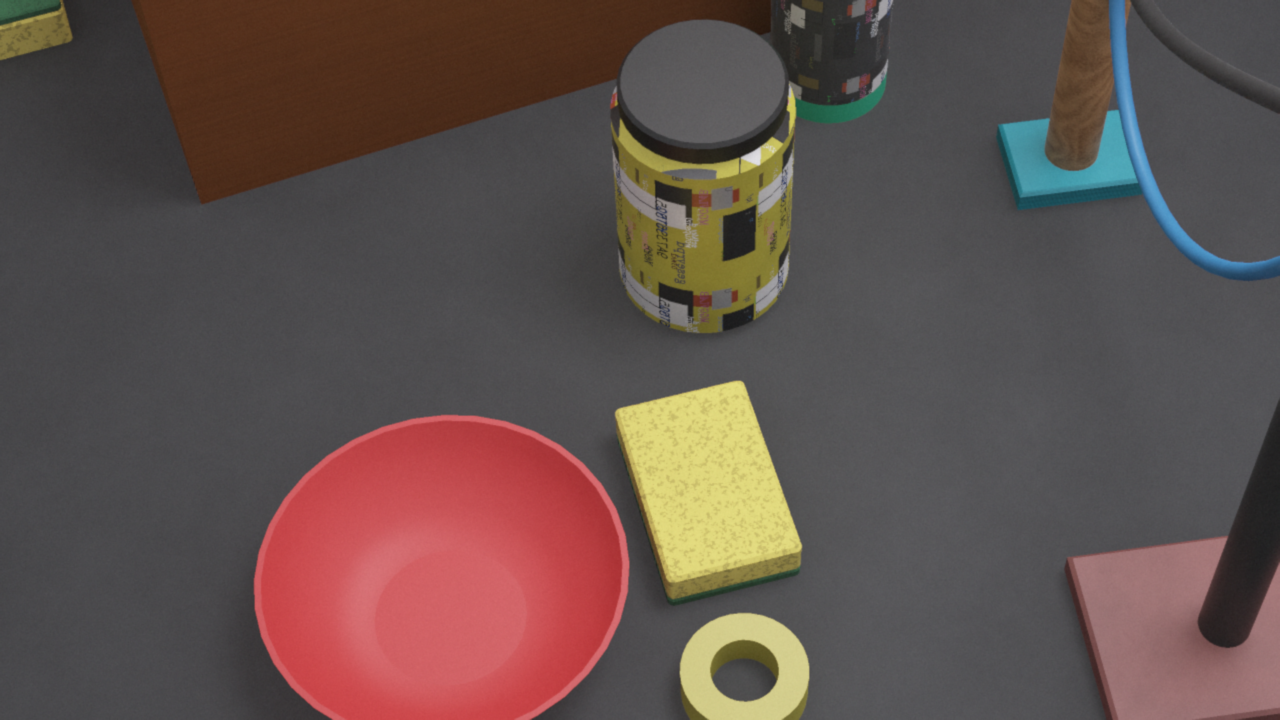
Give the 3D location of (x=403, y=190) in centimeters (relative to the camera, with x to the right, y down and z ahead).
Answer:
(-13.0, -9.3, 122.9)

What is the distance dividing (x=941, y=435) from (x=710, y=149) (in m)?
0.199

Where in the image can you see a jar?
(703, 174)

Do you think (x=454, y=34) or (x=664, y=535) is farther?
(x=454, y=34)

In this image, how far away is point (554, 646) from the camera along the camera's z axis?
3.460 ft

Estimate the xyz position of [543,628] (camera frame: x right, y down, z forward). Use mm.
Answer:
(-46, 128, 1066)

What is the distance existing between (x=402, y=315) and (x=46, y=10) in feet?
0.953

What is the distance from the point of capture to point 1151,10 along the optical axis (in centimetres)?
103.3

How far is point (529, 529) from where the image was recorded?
3.575 feet

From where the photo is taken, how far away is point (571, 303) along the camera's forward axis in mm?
1182

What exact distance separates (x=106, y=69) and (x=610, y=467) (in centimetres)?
40.1

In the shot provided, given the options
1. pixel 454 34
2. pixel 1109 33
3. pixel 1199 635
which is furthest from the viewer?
pixel 454 34

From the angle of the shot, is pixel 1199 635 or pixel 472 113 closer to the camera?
pixel 1199 635

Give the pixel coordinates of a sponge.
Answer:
[707,493]

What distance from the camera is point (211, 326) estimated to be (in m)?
1.180

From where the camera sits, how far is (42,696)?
3.473ft

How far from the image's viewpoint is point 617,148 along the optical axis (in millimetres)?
1083

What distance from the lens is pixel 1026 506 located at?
3.618 ft

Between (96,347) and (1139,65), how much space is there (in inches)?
23.52
